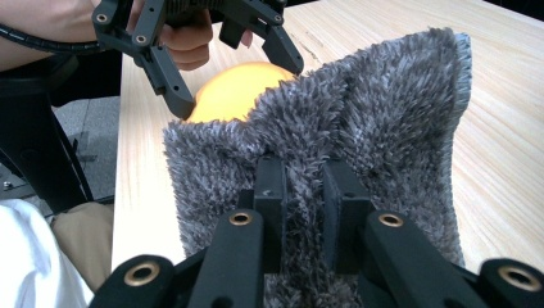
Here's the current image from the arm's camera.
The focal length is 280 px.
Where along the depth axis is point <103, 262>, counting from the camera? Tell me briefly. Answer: From where the picture was taken, point <103, 262> is about 0.297 metres away.
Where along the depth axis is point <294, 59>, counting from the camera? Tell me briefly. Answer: From where the picture was taken, point <294, 59> is about 0.198 metres away.
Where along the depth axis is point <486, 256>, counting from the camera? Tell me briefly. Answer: From where the picture was taken, point <486, 256> is about 0.187 metres away.
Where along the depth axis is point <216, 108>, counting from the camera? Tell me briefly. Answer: From where the picture was taken, point <216, 108> is about 0.149 metres away.
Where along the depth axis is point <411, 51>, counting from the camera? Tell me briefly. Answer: From where the picture was taken, point <411, 51> is about 0.098 metres away.
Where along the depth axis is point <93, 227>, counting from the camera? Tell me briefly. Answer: From where the picture was taken, point <93, 227> is about 0.319 metres away.
